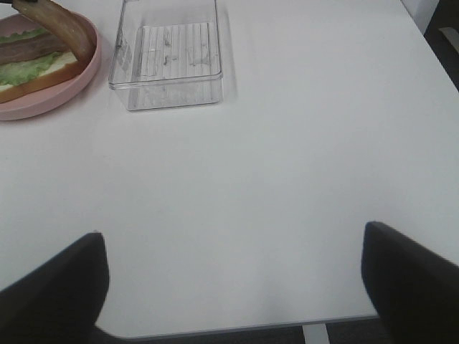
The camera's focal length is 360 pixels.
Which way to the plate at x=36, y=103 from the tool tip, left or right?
left
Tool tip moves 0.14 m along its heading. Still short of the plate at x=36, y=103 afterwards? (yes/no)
yes
